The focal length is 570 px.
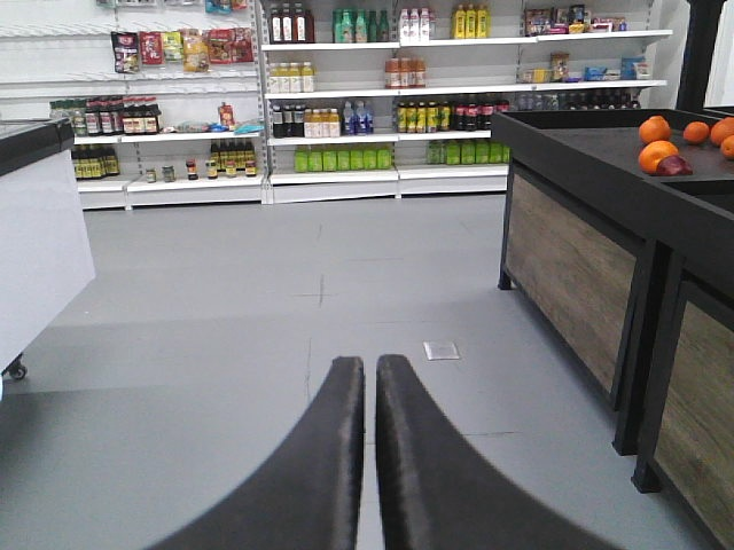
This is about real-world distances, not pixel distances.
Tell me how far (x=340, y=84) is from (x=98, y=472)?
313.7 cm

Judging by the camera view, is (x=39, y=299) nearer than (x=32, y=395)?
Yes

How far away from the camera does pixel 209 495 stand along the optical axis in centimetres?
139.1

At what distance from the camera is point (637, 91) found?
4028 mm

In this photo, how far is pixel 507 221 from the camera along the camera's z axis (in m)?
2.346

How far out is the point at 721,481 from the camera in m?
1.060

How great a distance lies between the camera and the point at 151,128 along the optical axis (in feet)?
12.437

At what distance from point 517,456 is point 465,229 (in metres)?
1.904

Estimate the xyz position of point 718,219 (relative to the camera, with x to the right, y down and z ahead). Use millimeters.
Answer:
(597, -62, 958)

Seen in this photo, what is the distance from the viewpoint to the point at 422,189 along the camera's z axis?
3946 millimetres

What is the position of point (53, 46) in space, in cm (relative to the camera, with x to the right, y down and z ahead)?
(-207.1, -140.6, 382.6)

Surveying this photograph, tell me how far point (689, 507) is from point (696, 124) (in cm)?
110.8

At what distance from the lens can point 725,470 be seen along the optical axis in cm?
104.9

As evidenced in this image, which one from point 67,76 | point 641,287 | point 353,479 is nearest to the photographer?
point 353,479

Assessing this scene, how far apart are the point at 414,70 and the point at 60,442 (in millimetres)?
3143

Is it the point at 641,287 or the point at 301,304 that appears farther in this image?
the point at 301,304

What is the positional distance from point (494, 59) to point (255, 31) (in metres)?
1.671

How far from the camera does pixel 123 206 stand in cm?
388.0

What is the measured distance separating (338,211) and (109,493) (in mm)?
2476

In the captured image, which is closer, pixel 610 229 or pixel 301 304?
pixel 610 229

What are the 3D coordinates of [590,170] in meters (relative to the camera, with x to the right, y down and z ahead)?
(0.559, -0.212, 1.403)

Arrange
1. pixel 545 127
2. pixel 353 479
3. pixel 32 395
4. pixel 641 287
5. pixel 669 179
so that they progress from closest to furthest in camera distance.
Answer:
1. pixel 353 479
2. pixel 669 179
3. pixel 641 287
4. pixel 32 395
5. pixel 545 127

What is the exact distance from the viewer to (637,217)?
121.2 centimetres
